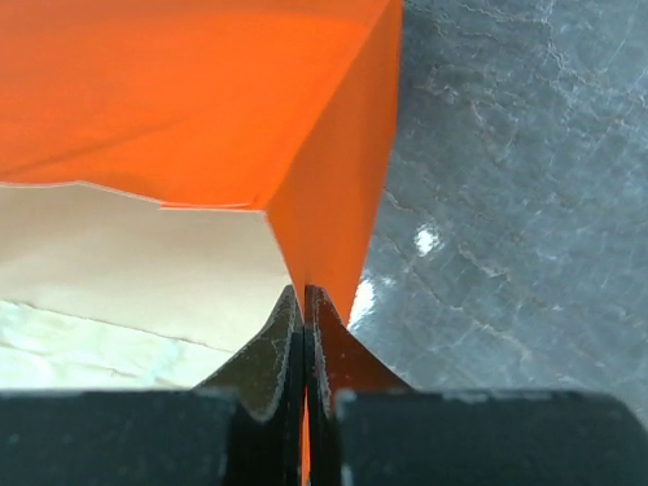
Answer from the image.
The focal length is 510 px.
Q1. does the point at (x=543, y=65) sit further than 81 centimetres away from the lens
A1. no

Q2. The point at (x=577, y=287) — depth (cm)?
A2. 37

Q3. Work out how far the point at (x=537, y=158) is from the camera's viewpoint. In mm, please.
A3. 363

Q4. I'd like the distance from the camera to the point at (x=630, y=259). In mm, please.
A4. 365

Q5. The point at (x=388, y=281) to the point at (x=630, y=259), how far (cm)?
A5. 17

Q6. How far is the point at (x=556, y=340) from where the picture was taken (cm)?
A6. 38

